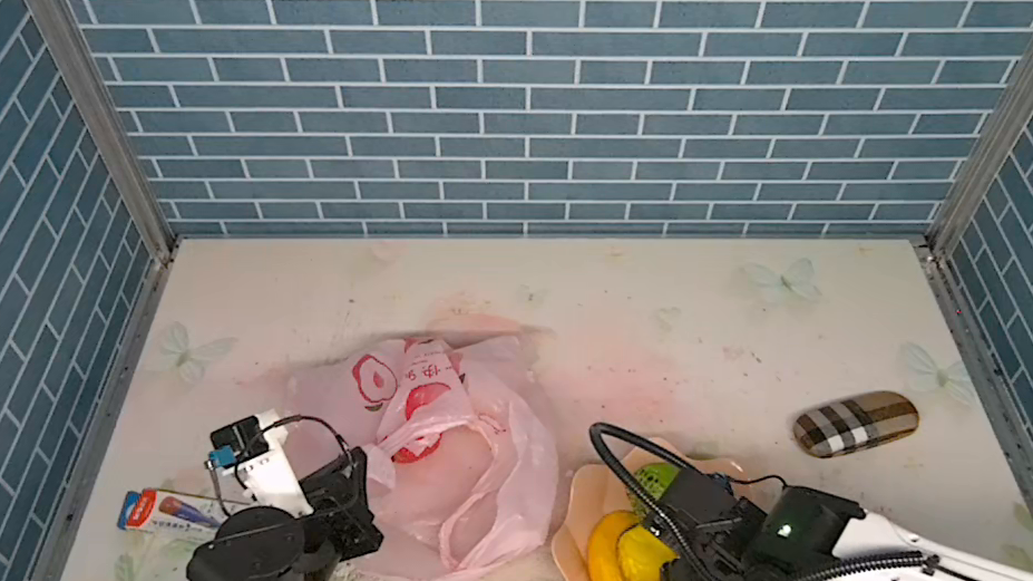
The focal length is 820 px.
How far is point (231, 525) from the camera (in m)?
0.55
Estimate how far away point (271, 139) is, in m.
1.13
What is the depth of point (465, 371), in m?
0.93
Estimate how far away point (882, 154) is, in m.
1.16
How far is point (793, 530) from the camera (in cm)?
58.2
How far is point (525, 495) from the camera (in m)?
0.85
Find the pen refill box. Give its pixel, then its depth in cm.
(137, 507), 94.2 cm
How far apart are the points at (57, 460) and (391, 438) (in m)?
0.46
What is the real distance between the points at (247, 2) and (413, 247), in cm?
41.0
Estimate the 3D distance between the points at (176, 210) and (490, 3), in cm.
58.8
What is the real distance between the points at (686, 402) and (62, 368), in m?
0.79
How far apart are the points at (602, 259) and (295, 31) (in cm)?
52.3
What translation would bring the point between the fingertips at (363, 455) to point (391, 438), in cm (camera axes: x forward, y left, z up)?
11.7, -0.7, -0.3
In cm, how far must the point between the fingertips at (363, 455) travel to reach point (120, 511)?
39.8
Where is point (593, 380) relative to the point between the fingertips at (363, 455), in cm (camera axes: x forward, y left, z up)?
33.3, -23.7, 4.0
